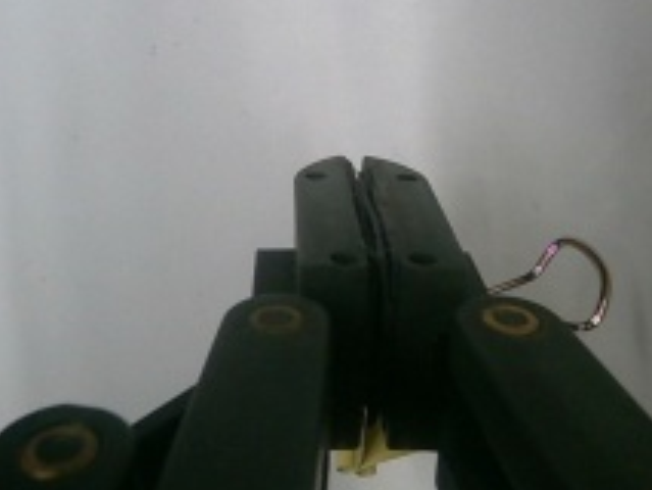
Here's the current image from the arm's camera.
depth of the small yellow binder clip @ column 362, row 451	94 mm.
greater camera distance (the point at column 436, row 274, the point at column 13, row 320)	The point at column 13, row 320.
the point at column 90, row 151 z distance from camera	166 mm.
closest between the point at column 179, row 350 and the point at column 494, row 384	The point at column 494, row 384.
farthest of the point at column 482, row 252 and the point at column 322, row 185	The point at column 482, row 252.
